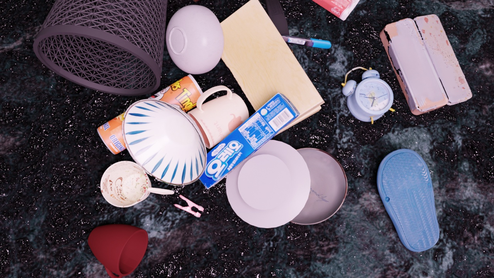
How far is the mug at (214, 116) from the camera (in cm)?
70.2
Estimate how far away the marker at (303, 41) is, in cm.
79.2
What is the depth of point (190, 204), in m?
0.694
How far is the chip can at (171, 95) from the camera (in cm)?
71.3
